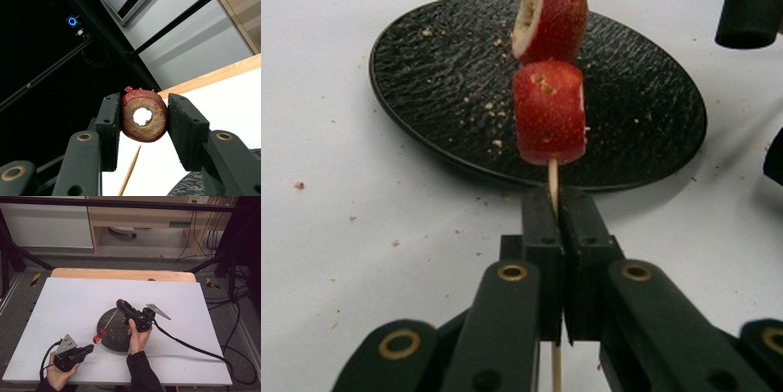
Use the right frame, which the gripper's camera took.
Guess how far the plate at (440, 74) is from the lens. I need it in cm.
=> around 22 cm
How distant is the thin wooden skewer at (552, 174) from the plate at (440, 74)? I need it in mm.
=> around 152 mm
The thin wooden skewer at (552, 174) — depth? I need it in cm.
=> around 10 cm
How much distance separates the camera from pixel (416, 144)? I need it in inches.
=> around 8 in
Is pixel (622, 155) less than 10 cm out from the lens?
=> no
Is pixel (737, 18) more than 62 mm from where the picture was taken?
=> yes
